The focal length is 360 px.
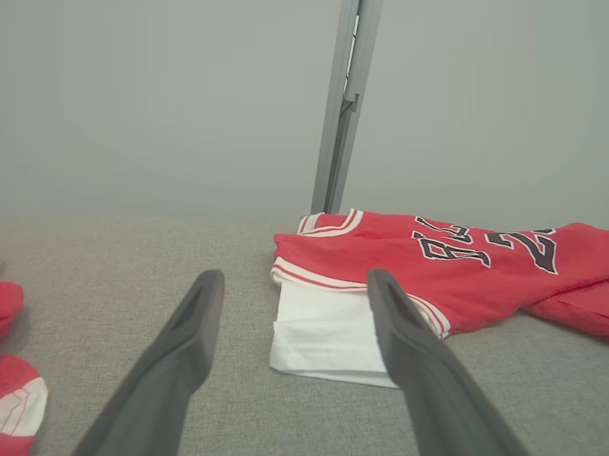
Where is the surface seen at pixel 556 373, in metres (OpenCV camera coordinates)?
(0.192, 0.111, 0.262)

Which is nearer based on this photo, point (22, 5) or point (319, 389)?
point (319, 389)

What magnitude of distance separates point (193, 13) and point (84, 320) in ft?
1.839

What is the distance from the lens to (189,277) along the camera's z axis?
0.318 m

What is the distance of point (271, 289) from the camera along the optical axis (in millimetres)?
315

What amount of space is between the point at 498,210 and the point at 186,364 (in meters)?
0.956

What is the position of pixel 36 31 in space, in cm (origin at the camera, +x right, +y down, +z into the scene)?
(-43.6, -32.2, 58.8)

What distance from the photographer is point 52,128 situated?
0.655 metres

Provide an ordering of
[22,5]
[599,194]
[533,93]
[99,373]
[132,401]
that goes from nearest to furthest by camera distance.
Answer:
1. [132,401]
2. [99,373]
3. [22,5]
4. [533,93]
5. [599,194]

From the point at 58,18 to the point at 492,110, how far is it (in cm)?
82.2

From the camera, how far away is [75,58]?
24.23 inches

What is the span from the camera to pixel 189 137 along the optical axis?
0.704 meters

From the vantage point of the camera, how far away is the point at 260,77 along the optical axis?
0.678m

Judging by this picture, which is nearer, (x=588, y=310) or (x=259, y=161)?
(x=588, y=310)

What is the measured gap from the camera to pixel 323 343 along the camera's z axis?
238mm

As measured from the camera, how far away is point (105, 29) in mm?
605

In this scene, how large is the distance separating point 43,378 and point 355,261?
24.8 cm

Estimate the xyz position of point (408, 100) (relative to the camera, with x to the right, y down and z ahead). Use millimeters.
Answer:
(209, -257, 745)

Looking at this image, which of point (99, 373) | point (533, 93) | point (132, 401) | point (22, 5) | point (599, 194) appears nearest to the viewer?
point (132, 401)

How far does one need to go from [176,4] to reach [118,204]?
1.271ft

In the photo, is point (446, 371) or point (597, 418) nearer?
point (446, 371)

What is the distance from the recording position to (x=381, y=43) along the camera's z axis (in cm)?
69.2

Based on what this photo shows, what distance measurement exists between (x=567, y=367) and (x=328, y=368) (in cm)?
19.5
